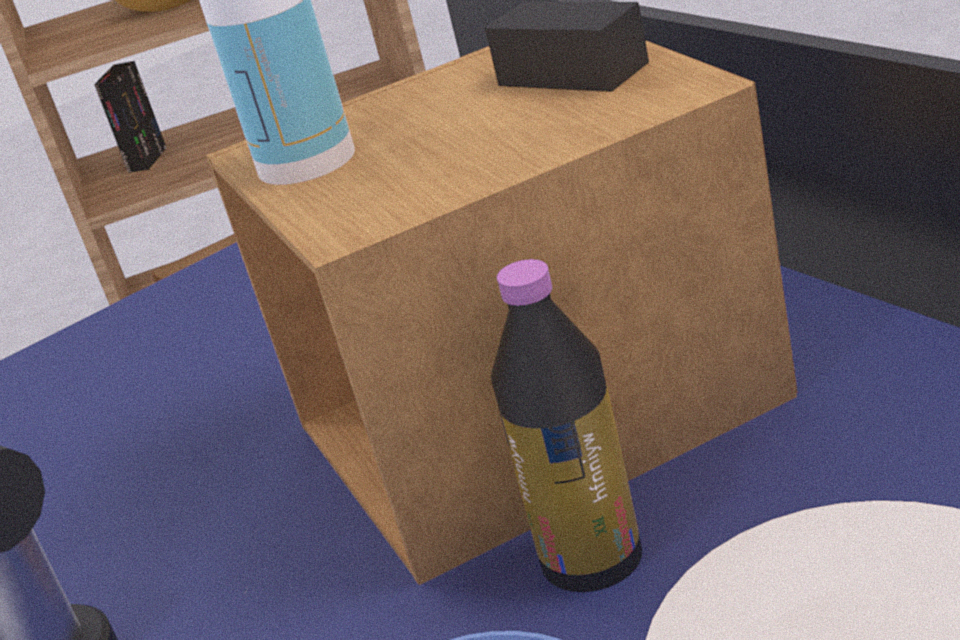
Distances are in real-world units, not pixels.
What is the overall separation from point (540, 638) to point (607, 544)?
104 millimetres

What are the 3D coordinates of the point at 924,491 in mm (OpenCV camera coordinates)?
(285, 110, 895)

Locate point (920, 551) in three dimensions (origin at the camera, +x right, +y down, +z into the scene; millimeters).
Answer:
(263, 138, 832)

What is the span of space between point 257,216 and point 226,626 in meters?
0.301

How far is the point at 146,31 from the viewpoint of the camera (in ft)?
6.668

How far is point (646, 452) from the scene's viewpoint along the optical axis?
97.2 centimetres

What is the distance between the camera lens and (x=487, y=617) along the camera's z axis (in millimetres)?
887

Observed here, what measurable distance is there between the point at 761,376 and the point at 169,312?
0.634 meters

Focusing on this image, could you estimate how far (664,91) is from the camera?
0.921 metres

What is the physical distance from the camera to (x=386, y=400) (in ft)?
2.837

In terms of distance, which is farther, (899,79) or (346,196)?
(899,79)

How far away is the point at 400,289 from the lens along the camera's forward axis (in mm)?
840

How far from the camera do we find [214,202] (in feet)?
12.962

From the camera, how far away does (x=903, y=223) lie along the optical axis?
114.3 cm

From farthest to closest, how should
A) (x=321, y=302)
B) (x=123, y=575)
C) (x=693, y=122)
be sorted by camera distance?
(x=321, y=302), (x=123, y=575), (x=693, y=122)

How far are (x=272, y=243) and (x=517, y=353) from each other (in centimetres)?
30.8

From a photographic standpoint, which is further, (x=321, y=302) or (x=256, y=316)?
(x=256, y=316)

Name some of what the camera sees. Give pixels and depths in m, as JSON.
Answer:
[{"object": "bottle", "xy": [562, 438], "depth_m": 0.827}]
